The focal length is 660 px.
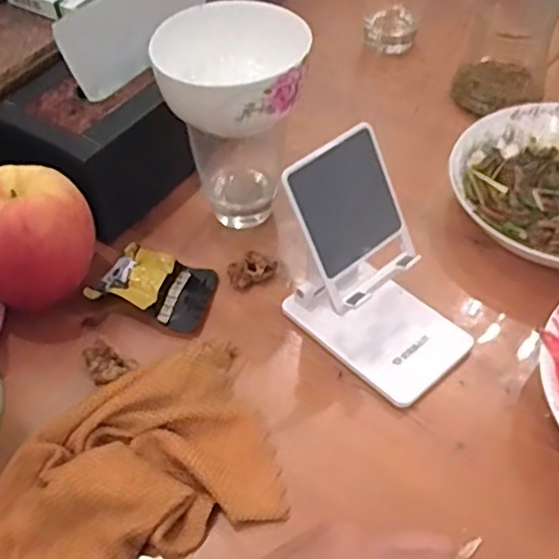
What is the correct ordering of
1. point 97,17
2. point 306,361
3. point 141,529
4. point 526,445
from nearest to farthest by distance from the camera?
point 141,529
point 526,445
point 306,361
point 97,17

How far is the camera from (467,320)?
1.652ft

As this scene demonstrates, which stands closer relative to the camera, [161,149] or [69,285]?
[69,285]

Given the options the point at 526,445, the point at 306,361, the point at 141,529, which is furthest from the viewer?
the point at 306,361

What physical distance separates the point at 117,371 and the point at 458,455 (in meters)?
0.23

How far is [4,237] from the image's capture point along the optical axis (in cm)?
43.3

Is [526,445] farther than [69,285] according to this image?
No

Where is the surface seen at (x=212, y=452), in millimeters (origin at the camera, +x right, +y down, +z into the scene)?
(-44, 113, 417)

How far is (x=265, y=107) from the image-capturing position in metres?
0.46

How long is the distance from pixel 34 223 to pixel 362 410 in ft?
0.84

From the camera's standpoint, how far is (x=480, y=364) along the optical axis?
469 millimetres

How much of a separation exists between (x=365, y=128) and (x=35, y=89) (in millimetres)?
286

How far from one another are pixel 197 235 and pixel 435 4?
37.2 centimetres

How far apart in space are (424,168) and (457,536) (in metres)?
0.34

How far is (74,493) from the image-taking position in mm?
381

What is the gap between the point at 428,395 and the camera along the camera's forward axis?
45.5cm

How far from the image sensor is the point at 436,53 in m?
0.73

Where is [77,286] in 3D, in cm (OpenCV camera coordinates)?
(-15.6, 0.7, 50.3)

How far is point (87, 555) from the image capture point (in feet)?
1.22

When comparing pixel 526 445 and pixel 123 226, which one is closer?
pixel 526 445

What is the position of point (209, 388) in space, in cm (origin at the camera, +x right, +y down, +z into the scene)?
(-4.9, 7.7, 45.1)

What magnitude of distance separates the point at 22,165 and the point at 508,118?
416mm

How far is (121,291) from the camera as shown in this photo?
0.50 meters
